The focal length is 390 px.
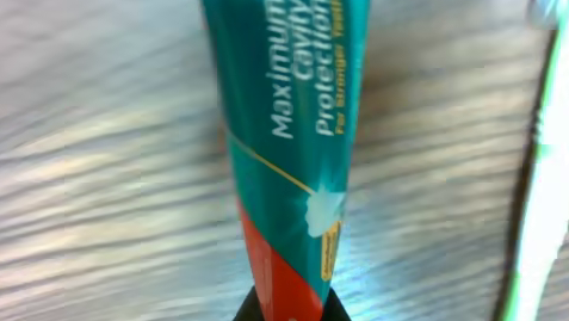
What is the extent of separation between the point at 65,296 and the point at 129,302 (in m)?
0.02

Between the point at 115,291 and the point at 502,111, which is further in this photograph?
the point at 115,291

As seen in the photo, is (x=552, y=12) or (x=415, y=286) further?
(x=415, y=286)

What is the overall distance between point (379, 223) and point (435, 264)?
0.083 ft

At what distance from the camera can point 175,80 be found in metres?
0.12

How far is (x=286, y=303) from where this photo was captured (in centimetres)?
6.7

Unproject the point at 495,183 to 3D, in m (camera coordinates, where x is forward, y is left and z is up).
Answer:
(0.121, -0.067, -0.007)

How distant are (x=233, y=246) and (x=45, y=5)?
3.59 inches

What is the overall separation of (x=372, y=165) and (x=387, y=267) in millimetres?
38

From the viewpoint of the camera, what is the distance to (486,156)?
119 millimetres

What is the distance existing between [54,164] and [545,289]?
0.561ft

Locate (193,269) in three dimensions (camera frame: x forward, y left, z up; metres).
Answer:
(0.135, 0.032, -0.038)

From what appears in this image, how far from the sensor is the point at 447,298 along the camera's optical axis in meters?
0.13

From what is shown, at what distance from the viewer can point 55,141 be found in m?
0.12

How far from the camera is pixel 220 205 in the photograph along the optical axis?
12.7 cm

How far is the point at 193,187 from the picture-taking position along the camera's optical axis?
126 mm

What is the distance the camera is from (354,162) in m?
0.12

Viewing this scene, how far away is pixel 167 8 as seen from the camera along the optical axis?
0.11 m

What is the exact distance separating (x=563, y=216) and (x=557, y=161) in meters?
0.02

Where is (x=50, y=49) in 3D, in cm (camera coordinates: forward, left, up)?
(11.4, 6.9, 3.3)
